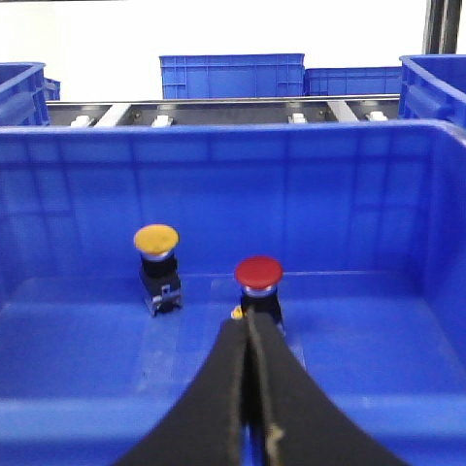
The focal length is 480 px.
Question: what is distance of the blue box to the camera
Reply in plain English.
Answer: Seen from the camera, the blue box lies at a depth of 42.7cm.

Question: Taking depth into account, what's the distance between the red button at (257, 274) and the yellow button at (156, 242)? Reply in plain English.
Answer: Measured in 3D, the distance from the red button at (257, 274) to the yellow button at (156, 242) is 9.8cm.

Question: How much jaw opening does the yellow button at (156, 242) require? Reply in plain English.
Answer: The width of the yellow button at (156, 242) is 3.9cm.

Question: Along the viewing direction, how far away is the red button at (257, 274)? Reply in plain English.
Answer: As far as I can tell, the red button at (257, 274) is 37.4cm from the camera.

